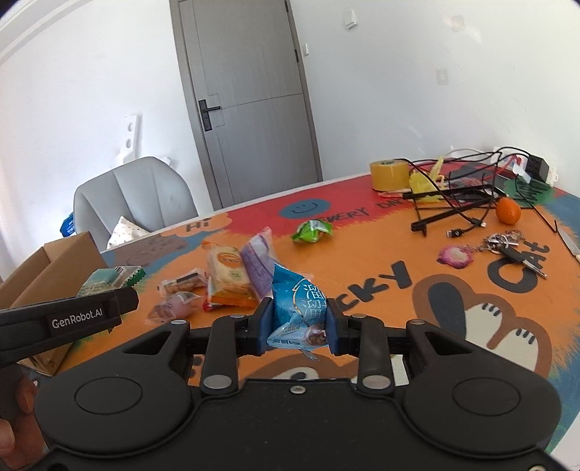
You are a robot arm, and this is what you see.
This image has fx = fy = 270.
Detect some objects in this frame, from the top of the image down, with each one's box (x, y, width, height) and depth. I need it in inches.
gray door: [179, 0, 139, 207]; 60.8 in
gray chair: [73, 157, 125, 94]; 34.7 in
yellow tape roll: [370, 160, 39, 31]; 18.8 in
orange fruit: [496, 197, 26, 28]; 11.8 in
green candy wrapper: [291, 219, 41, 24]; 13.9 in
purple snack packet: [240, 227, 36, 72]; 11.5 in
orange snack packet: [203, 243, 54, 64]; 10.2 in
pink keychain pendant: [437, 245, 37, 24]; 10.7 in

